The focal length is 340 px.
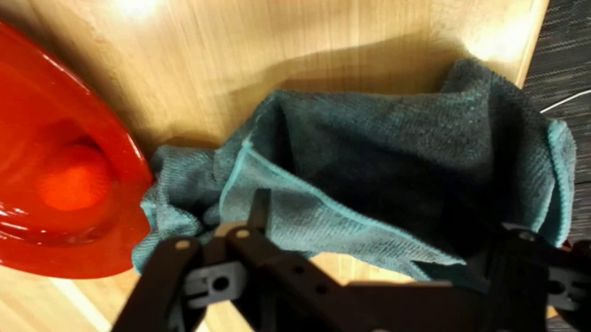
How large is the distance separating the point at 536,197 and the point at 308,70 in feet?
0.41

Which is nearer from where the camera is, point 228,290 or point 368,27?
point 228,290

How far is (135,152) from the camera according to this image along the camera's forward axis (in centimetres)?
20.7

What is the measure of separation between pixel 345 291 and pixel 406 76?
0.14m

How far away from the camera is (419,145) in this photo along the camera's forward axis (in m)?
0.16

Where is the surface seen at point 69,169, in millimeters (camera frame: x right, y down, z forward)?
(-138, 2, 207)

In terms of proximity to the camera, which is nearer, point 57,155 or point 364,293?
point 364,293

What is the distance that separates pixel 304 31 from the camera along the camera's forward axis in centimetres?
17.5

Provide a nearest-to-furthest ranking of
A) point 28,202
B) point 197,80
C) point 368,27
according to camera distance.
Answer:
1. point 368,27
2. point 197,80
3. point 28,202

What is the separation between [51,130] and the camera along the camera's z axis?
0.23 metres

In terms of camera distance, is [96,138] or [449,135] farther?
[96,138]

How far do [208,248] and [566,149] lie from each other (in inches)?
6.04

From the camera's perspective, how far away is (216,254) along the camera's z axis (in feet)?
0.36

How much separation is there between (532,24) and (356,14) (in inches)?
3.33

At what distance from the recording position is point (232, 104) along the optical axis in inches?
8.10

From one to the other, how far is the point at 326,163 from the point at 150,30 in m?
0.12

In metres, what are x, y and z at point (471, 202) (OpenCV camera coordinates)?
(0.074, 0.015, 0.143)

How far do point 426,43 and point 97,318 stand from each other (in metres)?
0.47

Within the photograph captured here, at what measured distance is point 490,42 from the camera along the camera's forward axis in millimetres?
170

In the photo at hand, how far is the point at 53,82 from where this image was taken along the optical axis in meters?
0.19

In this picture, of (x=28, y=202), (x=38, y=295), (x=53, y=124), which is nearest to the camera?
(x=53, y=124)

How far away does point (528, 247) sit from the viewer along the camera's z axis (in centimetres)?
11.0

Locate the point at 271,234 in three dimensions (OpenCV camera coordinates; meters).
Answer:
(-0.013, 0.034, 0.171)
